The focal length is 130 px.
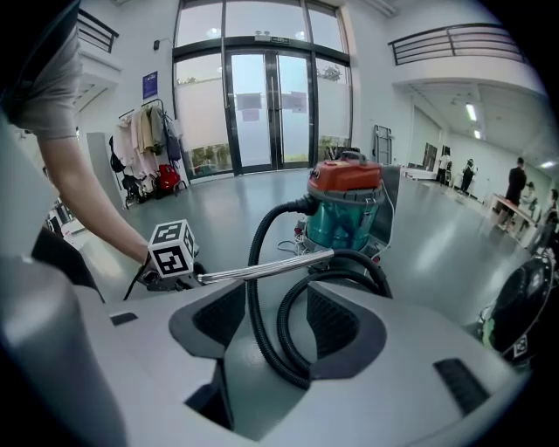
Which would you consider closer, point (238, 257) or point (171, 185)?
point (238, 257)

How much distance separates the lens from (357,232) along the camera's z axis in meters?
0.467

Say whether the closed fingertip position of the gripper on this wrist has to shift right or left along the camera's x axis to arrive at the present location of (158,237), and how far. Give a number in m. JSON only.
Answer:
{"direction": "left", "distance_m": 0.207}

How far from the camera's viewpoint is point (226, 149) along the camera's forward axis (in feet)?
7.542

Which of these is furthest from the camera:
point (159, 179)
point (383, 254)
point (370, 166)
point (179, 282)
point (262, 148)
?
point (262, 148)

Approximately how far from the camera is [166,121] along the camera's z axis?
136.9 cm

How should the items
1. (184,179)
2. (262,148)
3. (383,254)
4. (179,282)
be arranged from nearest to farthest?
(179,282)
(383,254)
(184,179)
(262,148)

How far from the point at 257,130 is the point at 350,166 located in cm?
243.8

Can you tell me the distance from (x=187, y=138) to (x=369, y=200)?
2.928m

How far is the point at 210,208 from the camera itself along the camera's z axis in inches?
50.69

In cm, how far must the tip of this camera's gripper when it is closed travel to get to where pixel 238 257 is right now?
61.9

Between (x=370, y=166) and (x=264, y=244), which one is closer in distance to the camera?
(x=370, y=166)

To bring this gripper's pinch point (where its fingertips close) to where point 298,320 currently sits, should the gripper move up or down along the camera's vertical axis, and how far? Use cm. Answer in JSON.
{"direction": "down", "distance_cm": 30.5}

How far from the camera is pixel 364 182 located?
15.71 inches

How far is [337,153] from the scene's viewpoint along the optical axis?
229.2cm

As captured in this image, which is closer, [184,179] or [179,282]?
[179,282]

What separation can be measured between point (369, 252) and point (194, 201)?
180.0cm

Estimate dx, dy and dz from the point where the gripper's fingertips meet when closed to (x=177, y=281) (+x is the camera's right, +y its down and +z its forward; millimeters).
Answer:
(-198, 82, 120)

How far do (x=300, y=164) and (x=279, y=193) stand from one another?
160.7cm

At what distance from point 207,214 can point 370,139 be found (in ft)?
11.923

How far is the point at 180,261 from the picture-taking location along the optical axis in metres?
0.202

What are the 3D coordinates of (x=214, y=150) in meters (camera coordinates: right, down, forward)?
(-1.164, -1.299, 2.260)

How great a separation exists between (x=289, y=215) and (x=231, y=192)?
0.984m

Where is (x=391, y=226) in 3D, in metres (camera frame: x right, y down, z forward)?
(0.560, 0.042, 0.512)

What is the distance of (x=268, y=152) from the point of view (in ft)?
8.222

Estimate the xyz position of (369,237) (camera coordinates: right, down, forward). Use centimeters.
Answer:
(45.6, 9.6, 55.1)

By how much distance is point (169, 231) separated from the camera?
0.213m
